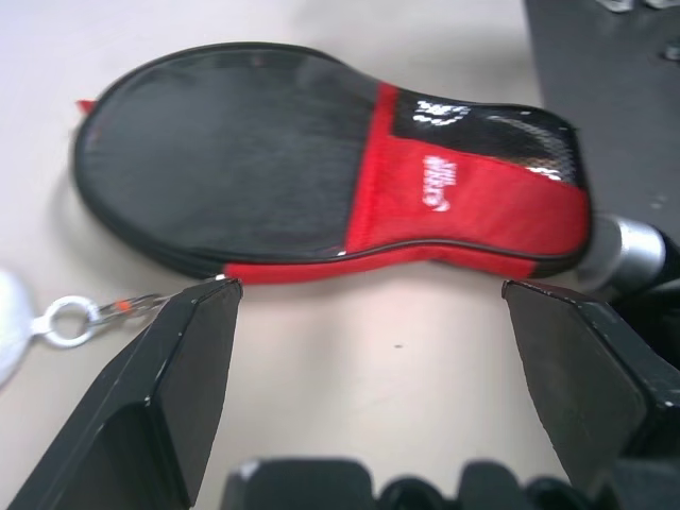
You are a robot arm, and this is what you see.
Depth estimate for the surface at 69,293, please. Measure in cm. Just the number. 19.1
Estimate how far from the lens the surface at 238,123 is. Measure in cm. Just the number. 23.3
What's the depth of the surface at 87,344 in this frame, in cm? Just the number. 18.0
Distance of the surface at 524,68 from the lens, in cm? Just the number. 31.1
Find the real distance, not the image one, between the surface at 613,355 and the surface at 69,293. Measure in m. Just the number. 0.209
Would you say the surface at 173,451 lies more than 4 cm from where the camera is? Yes.
